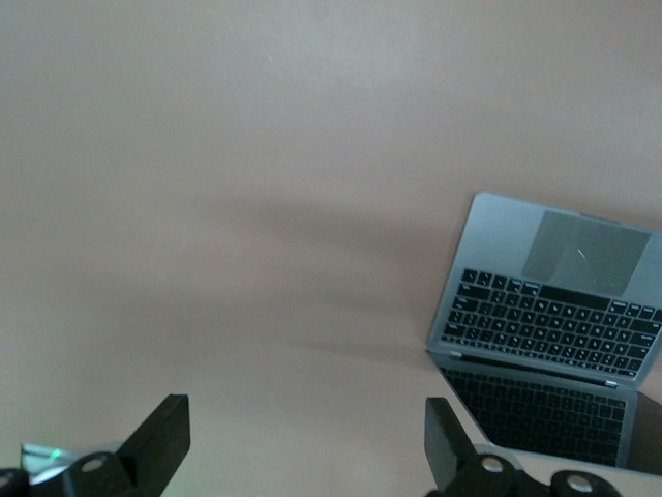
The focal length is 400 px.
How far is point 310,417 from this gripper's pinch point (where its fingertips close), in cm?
41.6

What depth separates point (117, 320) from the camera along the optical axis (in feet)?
1.640

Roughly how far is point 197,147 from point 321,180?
0.460 ft

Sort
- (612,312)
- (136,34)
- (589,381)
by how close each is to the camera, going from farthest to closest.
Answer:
(589,381) → (612,312) → (136,34)

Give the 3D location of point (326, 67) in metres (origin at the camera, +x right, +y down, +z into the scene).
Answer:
(-0.008, -0.191, 0.413)

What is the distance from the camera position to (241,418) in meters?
0.546

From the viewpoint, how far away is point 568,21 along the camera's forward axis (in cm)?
40.0

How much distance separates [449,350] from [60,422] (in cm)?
53.7

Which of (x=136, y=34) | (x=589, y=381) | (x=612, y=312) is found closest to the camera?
(x=136, y=34)

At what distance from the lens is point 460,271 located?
18.84 inches

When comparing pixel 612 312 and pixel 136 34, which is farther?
pixel 612 312

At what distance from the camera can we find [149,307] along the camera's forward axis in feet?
1.623

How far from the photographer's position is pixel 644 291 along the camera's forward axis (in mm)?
490

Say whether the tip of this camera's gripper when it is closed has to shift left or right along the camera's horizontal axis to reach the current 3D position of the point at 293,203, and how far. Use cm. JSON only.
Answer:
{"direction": "left", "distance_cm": 3.6}

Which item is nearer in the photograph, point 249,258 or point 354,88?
point 354,88

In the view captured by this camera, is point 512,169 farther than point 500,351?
No

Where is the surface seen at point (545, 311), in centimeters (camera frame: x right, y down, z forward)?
(26.3, 7.2, 49.5)

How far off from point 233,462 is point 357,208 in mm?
404

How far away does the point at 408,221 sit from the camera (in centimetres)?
46.4

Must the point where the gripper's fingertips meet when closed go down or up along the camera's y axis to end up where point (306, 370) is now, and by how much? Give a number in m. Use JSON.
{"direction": "down", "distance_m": 0.091}

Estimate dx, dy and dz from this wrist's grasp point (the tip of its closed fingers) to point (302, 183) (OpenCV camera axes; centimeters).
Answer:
(-2.5, -14.0, 28.6)

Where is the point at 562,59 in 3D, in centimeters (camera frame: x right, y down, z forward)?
(23.6, -20.0, 41.1)

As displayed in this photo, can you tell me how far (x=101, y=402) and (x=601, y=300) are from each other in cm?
66.3

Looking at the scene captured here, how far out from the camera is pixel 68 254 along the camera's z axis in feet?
1.551

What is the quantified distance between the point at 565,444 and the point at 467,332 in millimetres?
175

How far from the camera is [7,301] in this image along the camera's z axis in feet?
1.611

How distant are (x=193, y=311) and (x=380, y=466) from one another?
34.5 centimetres
